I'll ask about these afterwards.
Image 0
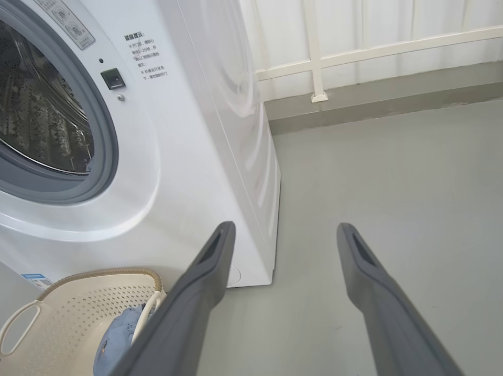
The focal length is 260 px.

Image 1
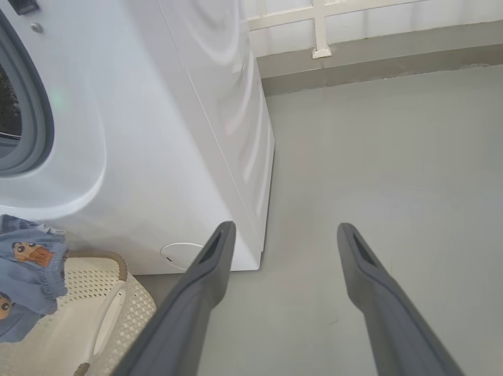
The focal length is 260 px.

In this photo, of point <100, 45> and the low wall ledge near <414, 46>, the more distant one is the low wall ledge near <414, 46>.
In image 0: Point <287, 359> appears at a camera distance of 17.0 inches.
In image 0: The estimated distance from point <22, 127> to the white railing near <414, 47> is 49.4 inches.
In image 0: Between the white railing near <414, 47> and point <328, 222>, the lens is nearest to point <328, 222>.
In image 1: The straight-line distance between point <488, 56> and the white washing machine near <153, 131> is 41.5 inches.
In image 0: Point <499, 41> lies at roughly 36.6 inches from the camera.
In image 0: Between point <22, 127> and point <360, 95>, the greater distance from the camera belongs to point <360, 95>.
